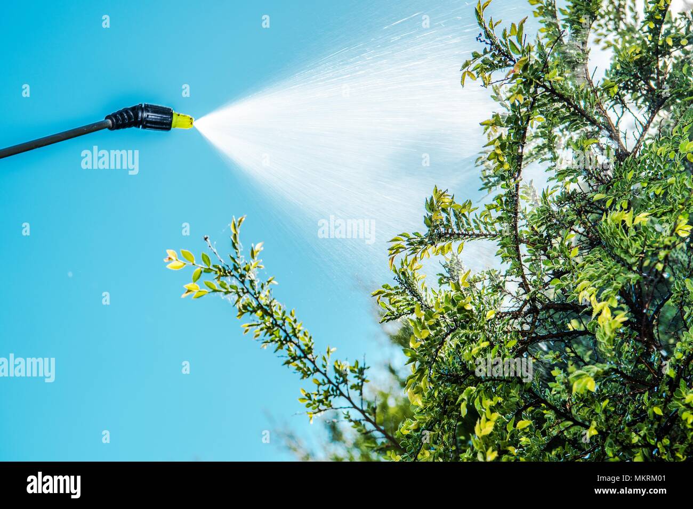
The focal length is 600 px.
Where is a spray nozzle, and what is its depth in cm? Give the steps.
Pixel: (149, 117)
Edge pixels: (106, 116), (193, 119)
Size in the image = sqrt((193 - 106)^2 + (119 - 116)^2) = 87 px
Real size ≈ 12.5 cm
Distance = focal length * real size / size in the image = 600 * 12.5 / 87 = 86.2 cm
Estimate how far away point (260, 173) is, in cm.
119.0
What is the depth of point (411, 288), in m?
0.766
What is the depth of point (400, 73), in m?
1.220
